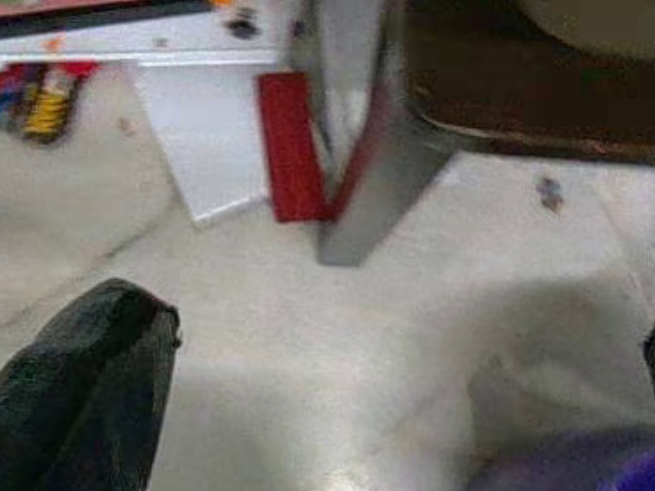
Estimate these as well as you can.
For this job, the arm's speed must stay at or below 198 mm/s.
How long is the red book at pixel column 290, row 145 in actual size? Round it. 0.14 meters.
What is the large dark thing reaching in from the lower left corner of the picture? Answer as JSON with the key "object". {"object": "black gripper finger"}
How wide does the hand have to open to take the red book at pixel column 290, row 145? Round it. 0.05 meters.
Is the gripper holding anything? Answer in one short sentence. No object can be seen held in the gripper.
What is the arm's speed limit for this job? 198 mm/s
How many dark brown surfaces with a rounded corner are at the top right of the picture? Just one
